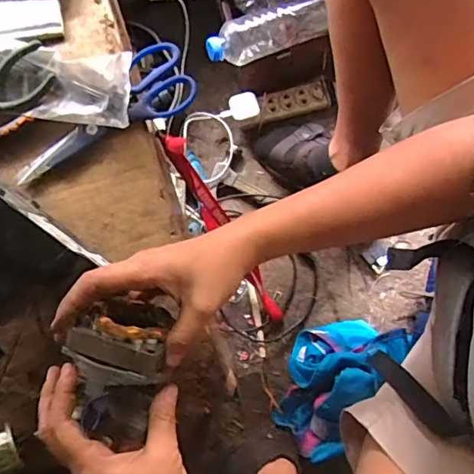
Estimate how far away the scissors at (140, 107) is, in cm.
51.6
